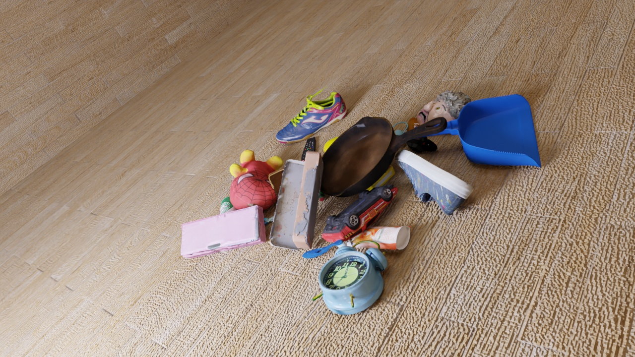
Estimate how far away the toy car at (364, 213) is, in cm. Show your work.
Edges: (323, 239), (396, 187)
Real size ≈ 19.0 cm
Size in pixels = √((396 - 323)² + (239 - 187)²) = 90 px
Focal length ≈ 460 px
Distance from the camera = focal length × real size / size in pixels = 460 × 19.0 / 90 = 97.1 cm
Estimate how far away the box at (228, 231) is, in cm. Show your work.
Edges: (181, 241), (264, 223)
Real size ≈ 20.7 cm
Size in pixels = √((264 - 181)² + (241 - 223)²) = 85 px
Distance from the camera = focal length × real size / size in pixels = 460 × 20.7 / 85 = 112.0 cm
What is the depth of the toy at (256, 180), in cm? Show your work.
Edges: (247, 149), (246, 207)
Real size ≈ 15.5 cm
Size in pixels = √((247 - 246)² + (207 - 149)²) = 58 px
Distance from the camera = focal length × real size / size in pixels = 460 × 15.5 / 58 = 122.9 cm
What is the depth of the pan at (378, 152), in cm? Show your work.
Edges: (336, 196), (440, 117)
Real size ≈ 29.4 cm
Size in pixels = √((440 - 336)² + (196 - 117)²) = 131 px
Distance from the camera = focal length × real size / size in pixels = 460 × 29.4 / 131 = 103.2 cm
